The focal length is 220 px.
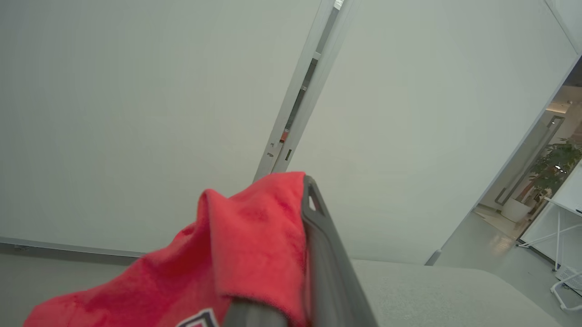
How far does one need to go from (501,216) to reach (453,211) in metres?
3.76

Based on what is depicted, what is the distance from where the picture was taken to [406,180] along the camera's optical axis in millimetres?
823

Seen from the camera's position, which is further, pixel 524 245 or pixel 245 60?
pixel 524 245

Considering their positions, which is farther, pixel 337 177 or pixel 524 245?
pixel 524 245

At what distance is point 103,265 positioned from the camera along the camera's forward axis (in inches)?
24.55

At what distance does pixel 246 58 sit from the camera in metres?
0.51

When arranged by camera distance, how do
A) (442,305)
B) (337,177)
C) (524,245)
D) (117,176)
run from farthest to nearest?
(524,245) > (337,177) > (117,176) > (442,305)

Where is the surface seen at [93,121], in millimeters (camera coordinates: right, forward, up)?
(-428, 471, 90)

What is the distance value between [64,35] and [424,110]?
923 millimetres

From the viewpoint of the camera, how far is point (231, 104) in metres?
0.54

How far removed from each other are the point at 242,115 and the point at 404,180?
2.065ft

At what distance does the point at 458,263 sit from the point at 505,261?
3.160 feet

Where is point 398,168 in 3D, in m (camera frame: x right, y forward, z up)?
(0.380, 0.785, -0.021)

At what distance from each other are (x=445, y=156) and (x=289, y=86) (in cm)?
66.9

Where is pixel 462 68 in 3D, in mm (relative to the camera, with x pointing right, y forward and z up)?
(544, 686, 298)

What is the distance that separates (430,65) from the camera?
2.126 feet

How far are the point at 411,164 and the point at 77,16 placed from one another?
3.172ft

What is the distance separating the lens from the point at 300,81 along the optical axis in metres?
0.57

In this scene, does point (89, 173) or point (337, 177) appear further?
point (337, 177)

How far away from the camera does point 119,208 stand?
0.56 metres

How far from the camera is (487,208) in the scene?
3.70 metres

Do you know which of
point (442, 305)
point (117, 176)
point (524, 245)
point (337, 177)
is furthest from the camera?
point (524, 245)

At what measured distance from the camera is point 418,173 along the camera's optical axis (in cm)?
82.4
